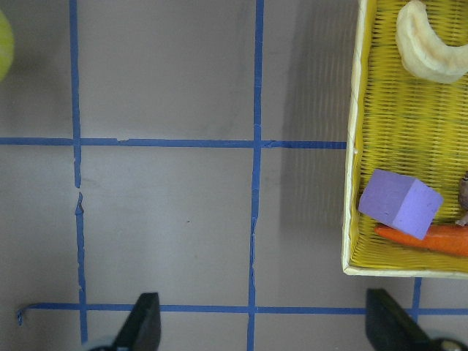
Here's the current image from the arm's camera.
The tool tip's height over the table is 0.315 meters.
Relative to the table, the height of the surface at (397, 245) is 0.025 meters.
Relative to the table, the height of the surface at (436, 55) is 0.046 meters.
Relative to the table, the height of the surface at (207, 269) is 0.000 meters.
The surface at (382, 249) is 0.031 meters above the table.
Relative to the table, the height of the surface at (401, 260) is 0.055 meters.
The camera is 0.466 meters above the table.
